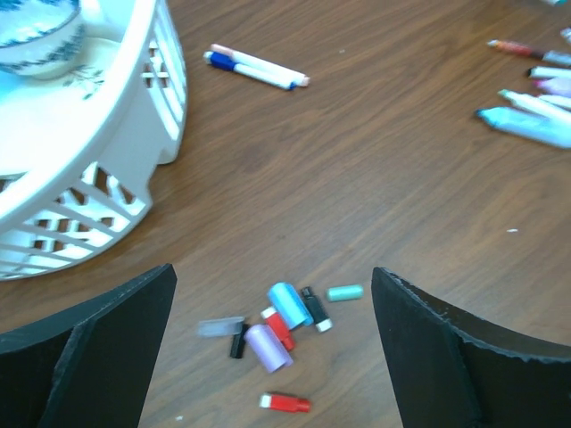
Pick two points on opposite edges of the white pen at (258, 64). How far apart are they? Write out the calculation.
Physical size ≈ 12.3 cm
Endpoints: (211, 48), (308, 82)
Size in pixels = sqrt((308 - 211)^2 + (82 - 48)^2) = 103 px
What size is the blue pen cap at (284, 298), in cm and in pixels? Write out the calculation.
Physical size ≈ 3.9 cm
Endpoints: (276, 284), (300, 323)
Size in pixels = sqrt((300 - 276)^2 + (323 - 284)^2) = 46 px
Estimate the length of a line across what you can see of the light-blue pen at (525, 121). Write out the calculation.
Physical size ≈ 2.3 cm
Endpoints: (521, 135), (528, 113)
Size in pixels = sqrt((528 - 521)^2 + (135 - 113)^2) = 23 px
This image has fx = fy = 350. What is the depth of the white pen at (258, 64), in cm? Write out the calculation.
Depth = focal length * physical size / size in pixels = 350 * 12.3 / 103 = 41.8 cm
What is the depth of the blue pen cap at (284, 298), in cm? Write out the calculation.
Depth = focal length * physical size / size in pixels = 350 * 3.9 / 46 = 29.7 cm
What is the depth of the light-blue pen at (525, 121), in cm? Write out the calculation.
Depth = focal length * physical size / size in pixels = 350 * 2.3 / 23 = 35.0 cm
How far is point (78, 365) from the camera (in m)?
0.081
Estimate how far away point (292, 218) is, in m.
0.346
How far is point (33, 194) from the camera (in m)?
0.192
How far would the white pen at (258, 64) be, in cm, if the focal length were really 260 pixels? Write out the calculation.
Depth = focal length * physical size / size in pixels = 260 * 12.3 / 103 = 31.0 cm
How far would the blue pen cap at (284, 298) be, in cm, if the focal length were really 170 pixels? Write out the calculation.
Depth = focal length * physical size / size in pixels = 170 * 3.9 / 46 = 14.4 cm
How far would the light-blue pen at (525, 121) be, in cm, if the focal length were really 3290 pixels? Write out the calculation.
Depth = focal length * physical size / size in pixels = 3290 * 2.3 / 23 = 329.0 cm
